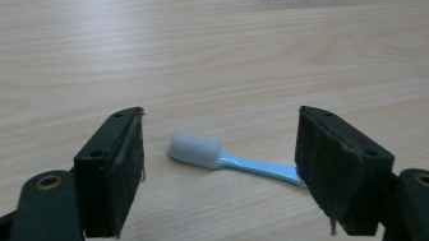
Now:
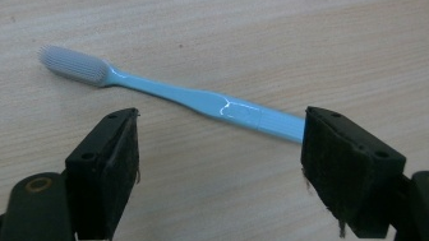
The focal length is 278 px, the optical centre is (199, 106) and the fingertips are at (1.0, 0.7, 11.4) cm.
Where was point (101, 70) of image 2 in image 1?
[215, 151]
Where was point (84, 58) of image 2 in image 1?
[205, 138]
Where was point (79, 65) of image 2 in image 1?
[199, 146]
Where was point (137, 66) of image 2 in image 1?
[242, 152]
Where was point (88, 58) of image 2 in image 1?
[208, 138]
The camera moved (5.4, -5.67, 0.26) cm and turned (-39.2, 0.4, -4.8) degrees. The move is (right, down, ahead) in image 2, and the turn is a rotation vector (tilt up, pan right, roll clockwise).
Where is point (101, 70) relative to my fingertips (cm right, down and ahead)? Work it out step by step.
In image 1: (215, 151)
Lens distortion: small
With the camera's turn undone = (215, 151) rotated by (39.2, -0.4, 4.8) degrees = (220, -53)
Disparity in y = -53 − 70 = -123 px
Pixels from centre = -53 − 106 = -159 px
Depth = (focal length × move down − pixels from centre × move ahead) / disparity = (278 × (-5.67) − (-159) × 0.26) / (-123) = (-1576.26 − (-41.34)) / (-123) = -1534.92 / (-123) = 12.5 cm
Right of the camera = (x − centre x) × depth / focal length = (101 − 199) × 12.5 / 278 = -4.4 cm
Down from the camera = (y − centre y) × depth / focal length = (70 − 106) × 12.5 / 278 = -1.6 cm
Offset = (right, down, depth) − fingertips = (-4.4, -1.6, 12.5) − (1.0, 0.7, 11.4) = (-5.4, -2.3, 1.1) cm
Between the fingers? no
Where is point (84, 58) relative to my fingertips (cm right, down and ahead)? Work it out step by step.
In image 1: (205, 138)
Lens distortion: small
With the camera's turn undone = (205, 138) rotated by (39.2, -0.4, 4.8) degrees = (210, -71)
Disparity in y = -71 − 58 = -129 px
Pixels from centre = -71 − 106 = -177 px
Depth = (focal length × move down − pixels from centre × move ahead) / disparity = (278 × (-5.67) − (-177) × 0.26) / (-129) = (-1576.26 − (-46.02)) / (-129) = -1530.24 / (-129) = 11.9 cm
Right of the camera = (x − centre x) × depth / focal length = (84 − 199) × 11.9 / 278 = -4.9 cm
Down from the camera = (y − centre y) × depth / focal length = (58 − 106) × 11.9 / 278 = -2.1 cm
Offset = (right, down, depth) − fingertips = (-4.9, -2.1, 11.9) − (1.0, 0.7, 11.4) = (-5.9, -2.8, 0.5) cm
Between the fingers? no
